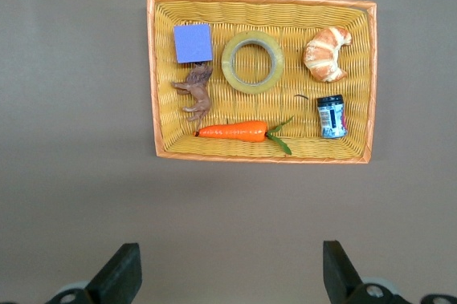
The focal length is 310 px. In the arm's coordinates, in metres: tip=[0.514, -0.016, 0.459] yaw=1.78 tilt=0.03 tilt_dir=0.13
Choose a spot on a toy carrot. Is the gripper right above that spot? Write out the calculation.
Toy carrot: at (248, 131)
Where the gripper would land: (245, 132)
Offset right in the picture ≈ 0.005 m
Offset up in the picture ≈ 0.001 m
Picture right, in the arm's axes = (cos(yaw), sin(yaw)) = (cos(1.78), sin(1.78)) = (-0.208, 0.978)
Picture up, in the arm's axes = (-sin(yaw), cos(yaw)) = (-0.978, -0.208)
Move = offset right × picture right + offset up × picture up = 0.005 × (-0.208, 0.978) + 0.001 × (-0.978, -0.208) = (-0.002, 0.005) m
New position = tip + move = (0.514, -0.016) + (-0.002, 0.005) = (0.512, -0.011) m
Length of the move = √((-0.002)² + 0.005²) = 0.005 m
Lined up (within 0.02 m)? 0.005 < 0.02, so yes
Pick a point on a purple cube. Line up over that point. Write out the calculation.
Purple cube: at (193, 44)
Where the gripper would land: (245, 132)
Offset right in the picture ≈ -0.086 m
Offset up in the picture ≈ 0.157 m
Picture right, in the arm's axes = (cos(yaw), sin(yaw)) = (cos(1.78), sin(1.78)) = (-0.208, 0.978)
Picture up, in the arm's axes = (-sin(yaw), cos(yaw)) = (-0.978, -0.208)
Move = offset right × picture right + offset up × picture up = -0.086 × (-0.208, 0.978) + 0.157 × (-0.978, -0.208) = (-0.136, -0.117) m
New position = tip + move = (0.514, -0.016) + (-0.136, -0.117) = (0.378, -0.133) m
Length of the move = √((-0.136)² + (-0.117)²) = 0.179 m
Already lined up (within 0.02 m)? 0.179 ≥ 0.02, so no
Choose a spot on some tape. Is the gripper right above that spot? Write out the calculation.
Tape: at (259, 38)
Where the gripper would land: (245, 132)
Offset right in the picture ≈ 0.027 m
Offset up in the picture ≈ 0.170 m
Picture right, in the arm's axes = (cos(yaw), sin(yaw)) = (cos(1.78), sin(1.78)) = (-0.208, 0.978)
Picture up, in the arm's axes = (-sin(yaw), cos(yaw)) = (-0.978, -0.208)
Move = offset right × picture right + offset up × picture up = 0.027 × (-0.208, 0.978) + 0.170 × (-0.978, -0.208) = (-0.172, -0.009) m
New position = tip + move = (0.514, -0.016) + (-0.172, -0.009) = (0.342, -0.025) m
Length of the move = √((-0.172)² + (-0.009)²) = 0.172 m
Lined up (within 0.02 m)? 0.172 ≥ 0.02, so no
